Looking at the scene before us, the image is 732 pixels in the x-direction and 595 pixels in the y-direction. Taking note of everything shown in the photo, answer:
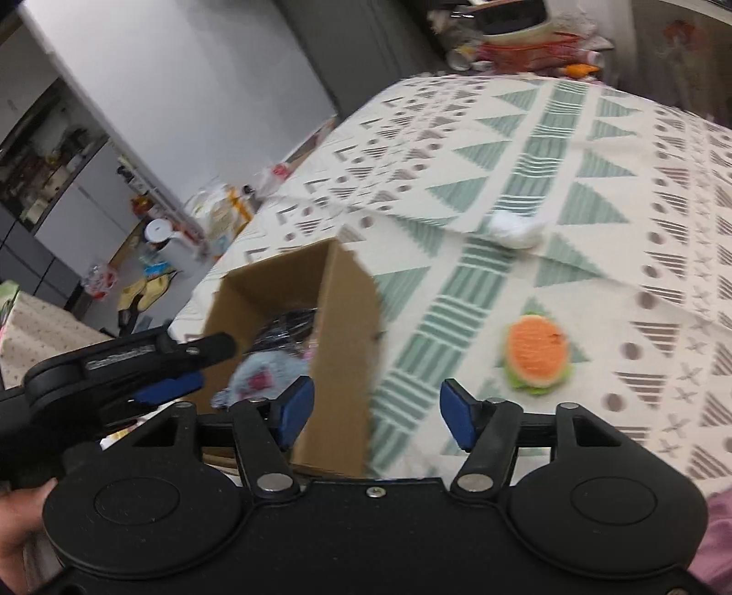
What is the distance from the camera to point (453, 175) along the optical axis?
1.394 feet

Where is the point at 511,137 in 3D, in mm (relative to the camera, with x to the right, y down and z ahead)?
(192, -233, 418)

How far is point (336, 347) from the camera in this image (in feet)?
0.839

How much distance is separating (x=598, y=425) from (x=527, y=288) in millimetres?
240

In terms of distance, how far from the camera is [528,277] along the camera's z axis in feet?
0.970

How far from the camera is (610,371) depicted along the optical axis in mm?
223

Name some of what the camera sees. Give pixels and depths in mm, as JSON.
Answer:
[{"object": "bedspread", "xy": [595, 151], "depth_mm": 339}]

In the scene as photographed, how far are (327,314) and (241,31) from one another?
5.067 ft

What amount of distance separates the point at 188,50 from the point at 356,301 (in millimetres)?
1417

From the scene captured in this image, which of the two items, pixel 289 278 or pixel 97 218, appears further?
pixel 97 218

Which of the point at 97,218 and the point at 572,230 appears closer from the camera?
the point at 572,230

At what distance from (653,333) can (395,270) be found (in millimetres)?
274

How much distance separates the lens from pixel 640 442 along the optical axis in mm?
183

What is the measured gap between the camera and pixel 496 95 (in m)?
0.486

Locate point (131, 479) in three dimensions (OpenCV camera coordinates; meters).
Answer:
(-0.047, 0.034, 0.047)

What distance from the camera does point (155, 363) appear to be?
0.136m

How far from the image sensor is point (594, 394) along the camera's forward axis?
220 millimetres

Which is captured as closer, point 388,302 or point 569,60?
point 388,302
